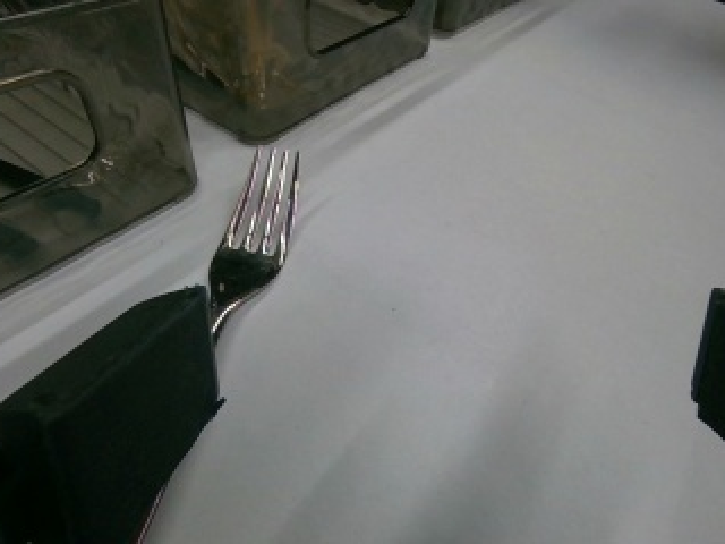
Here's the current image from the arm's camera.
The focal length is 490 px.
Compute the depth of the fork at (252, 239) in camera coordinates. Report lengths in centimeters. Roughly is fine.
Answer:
19 centimeters
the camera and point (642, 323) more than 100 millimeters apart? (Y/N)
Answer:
Y
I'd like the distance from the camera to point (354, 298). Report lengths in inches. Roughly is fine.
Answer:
7 inches
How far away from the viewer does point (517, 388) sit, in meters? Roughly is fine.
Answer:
0.16 meters
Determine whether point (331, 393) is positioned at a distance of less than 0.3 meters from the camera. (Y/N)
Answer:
Y
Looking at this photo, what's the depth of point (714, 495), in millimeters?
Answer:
136 millimeters
